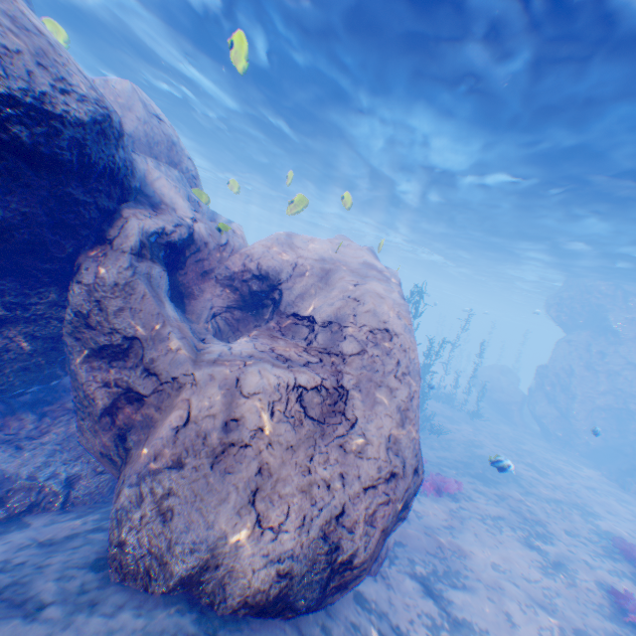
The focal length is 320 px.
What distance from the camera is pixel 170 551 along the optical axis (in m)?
3.70

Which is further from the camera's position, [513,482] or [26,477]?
[513,482]

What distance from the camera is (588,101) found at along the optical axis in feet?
29.0

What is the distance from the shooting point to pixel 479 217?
19.8m

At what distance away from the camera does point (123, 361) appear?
4938 millimetres

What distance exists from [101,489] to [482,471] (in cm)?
1526

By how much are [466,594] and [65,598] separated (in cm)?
787

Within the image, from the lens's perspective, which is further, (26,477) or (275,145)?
(275,145)

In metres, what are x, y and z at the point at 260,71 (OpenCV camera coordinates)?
(-2.24, -9.67, 12.45)

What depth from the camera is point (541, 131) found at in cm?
1061

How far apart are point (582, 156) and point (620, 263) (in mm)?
12994

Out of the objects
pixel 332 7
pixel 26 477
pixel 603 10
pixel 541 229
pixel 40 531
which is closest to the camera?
pixel 40 531

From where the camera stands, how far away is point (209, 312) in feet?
21.3

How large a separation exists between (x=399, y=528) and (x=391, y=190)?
60.2 ft

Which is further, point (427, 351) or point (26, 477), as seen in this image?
point (427, 351)

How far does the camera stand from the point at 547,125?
10250 mm

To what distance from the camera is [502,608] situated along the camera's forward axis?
23.4ft

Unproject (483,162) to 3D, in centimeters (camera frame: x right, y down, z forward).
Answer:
(708, -665, 1360)

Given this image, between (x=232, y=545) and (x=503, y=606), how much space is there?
7289mm

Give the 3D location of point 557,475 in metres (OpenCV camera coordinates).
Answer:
(12.88, 8.45, 17.06)

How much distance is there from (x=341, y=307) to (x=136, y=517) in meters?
4.24

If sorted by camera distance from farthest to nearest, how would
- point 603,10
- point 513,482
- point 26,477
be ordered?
point 513,482
point 603,10
point 26,477

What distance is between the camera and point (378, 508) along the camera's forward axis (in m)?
4.45
